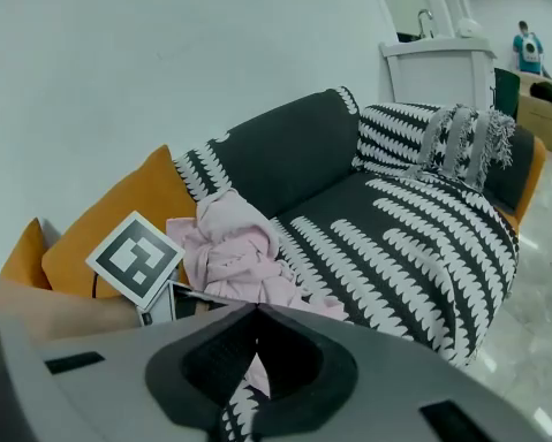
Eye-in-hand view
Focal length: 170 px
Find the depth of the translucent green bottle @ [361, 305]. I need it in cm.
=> not in view
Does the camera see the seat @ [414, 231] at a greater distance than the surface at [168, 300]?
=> yes
